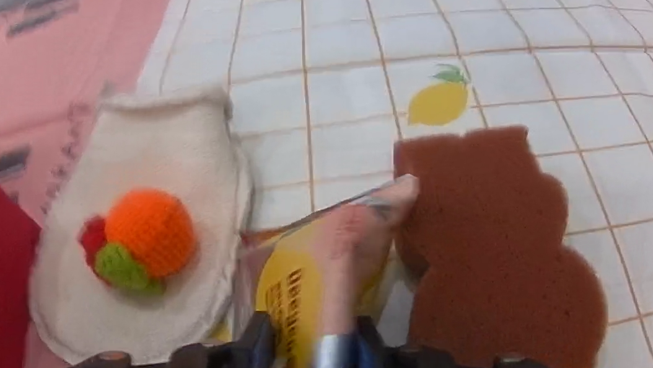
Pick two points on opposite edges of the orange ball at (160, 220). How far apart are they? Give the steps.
Physical size ≈ 3.0 cm
Edges: (132, 256), (178, 199)
Apparent size = √((178 - 132)² + (256 - 199)²) = 73 px
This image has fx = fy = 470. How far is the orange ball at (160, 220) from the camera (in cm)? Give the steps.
Distance = focal length · physical size / apparent size = 470 · 3.0 / 73 = 19.3 cm
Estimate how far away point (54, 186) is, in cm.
25.7
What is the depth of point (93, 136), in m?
0.247
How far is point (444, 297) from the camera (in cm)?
15.2
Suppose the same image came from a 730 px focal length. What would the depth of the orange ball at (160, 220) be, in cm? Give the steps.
Distance = focal length · physical size / apparent size = 730 · 3.0 / 73 = 30.0 cm
